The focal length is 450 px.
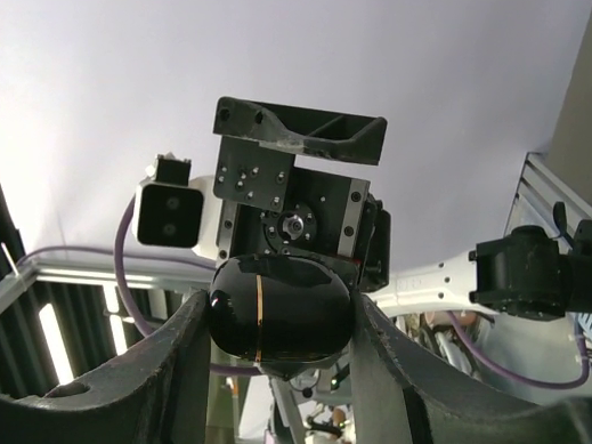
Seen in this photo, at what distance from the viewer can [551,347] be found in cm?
60.3

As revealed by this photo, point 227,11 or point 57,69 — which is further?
point 57,69

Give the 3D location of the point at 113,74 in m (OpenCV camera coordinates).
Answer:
(-0.291, -0.234, 0.720)

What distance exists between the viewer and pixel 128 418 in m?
0.059

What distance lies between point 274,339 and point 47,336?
9.399ft

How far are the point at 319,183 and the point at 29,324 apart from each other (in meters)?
2.663

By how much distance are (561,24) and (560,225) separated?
0.997 ft

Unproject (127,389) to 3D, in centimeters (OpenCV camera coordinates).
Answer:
(-2.7, 2.7, 7.1)

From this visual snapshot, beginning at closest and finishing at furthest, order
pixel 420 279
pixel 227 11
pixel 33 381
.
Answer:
pixel 420 279 → pixel 227 11 → pixel 33 381

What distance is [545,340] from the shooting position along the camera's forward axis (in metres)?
0.622

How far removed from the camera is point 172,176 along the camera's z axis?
282 millimetres

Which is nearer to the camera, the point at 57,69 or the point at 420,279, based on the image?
the point at 420,279

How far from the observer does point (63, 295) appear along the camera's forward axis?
105.01 inches

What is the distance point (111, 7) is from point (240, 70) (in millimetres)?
208

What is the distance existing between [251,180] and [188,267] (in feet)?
2.201

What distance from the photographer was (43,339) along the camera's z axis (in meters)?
2.522

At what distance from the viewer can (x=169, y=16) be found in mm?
671

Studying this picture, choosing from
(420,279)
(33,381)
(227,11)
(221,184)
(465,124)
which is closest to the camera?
(221,184)

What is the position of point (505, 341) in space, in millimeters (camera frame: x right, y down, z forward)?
(361, 206, 754)

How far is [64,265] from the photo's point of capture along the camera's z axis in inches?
34.81

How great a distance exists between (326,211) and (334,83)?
0.478 m

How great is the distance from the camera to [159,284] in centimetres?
90.5

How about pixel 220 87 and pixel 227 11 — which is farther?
pixel 220 87
